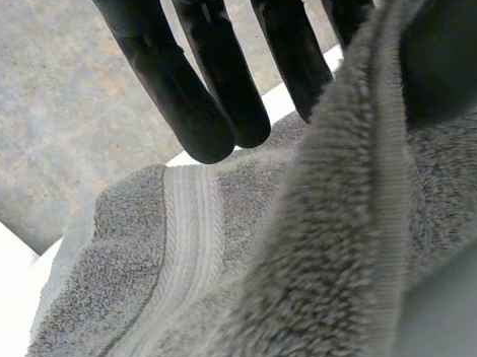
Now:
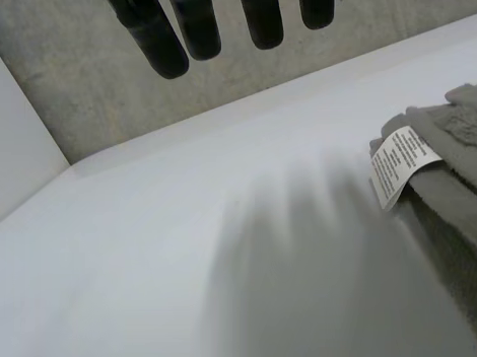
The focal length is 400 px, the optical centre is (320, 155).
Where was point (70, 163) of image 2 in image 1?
[39, 254]
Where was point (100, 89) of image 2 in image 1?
[53, 174]
